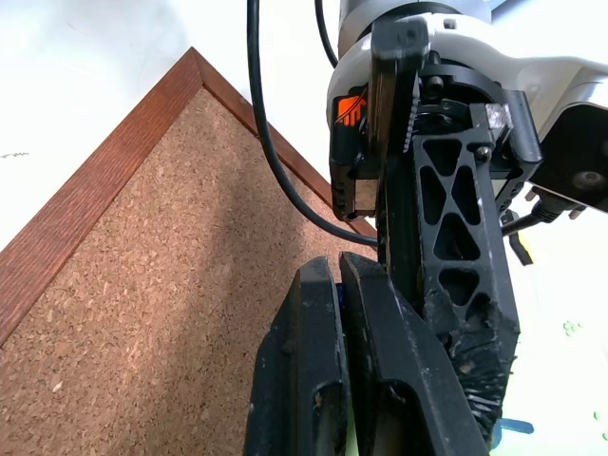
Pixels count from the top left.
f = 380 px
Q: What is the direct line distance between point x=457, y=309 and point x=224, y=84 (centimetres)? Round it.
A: 20 cm.
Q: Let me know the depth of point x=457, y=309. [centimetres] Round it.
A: 8 cm.
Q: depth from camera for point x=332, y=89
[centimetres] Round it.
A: 12 cm.
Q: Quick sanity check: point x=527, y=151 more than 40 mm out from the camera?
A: Yep.
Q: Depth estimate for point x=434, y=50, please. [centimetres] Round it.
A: 11 cm.
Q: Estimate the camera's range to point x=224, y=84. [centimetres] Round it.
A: 23 cm.
